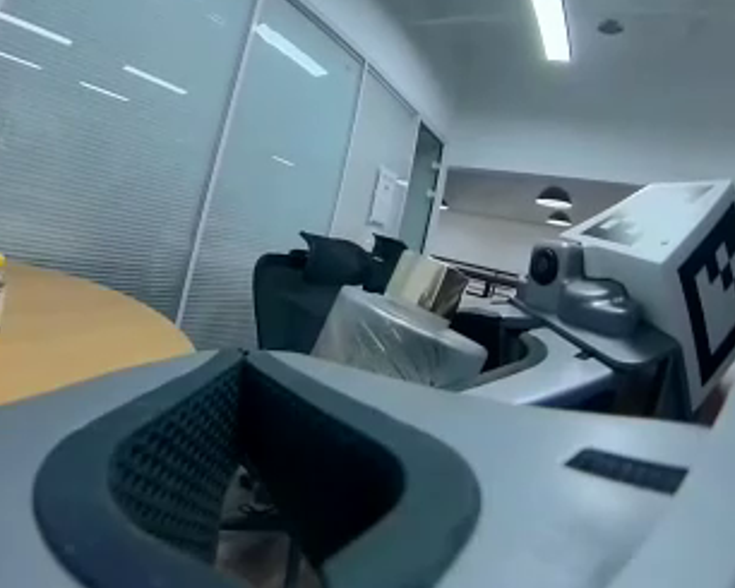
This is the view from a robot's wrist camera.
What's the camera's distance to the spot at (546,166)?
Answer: 3829mm
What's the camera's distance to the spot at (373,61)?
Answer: 2332mm
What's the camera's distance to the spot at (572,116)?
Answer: 3656mm
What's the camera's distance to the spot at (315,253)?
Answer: 1092mm
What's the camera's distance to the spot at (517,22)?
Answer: 2881mm
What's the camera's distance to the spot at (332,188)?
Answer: 2375mm
